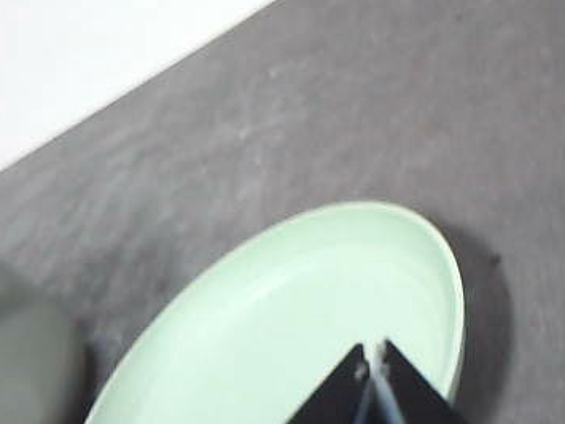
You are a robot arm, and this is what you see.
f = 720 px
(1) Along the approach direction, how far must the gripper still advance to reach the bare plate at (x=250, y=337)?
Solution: About 0.191 m along the axis.
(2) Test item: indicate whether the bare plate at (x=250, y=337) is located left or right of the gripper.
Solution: It's left for the bare plate at (x=250, y=337).
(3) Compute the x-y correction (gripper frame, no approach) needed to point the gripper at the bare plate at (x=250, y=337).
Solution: The gripper should go 0.060 m left and 0.107 m down.
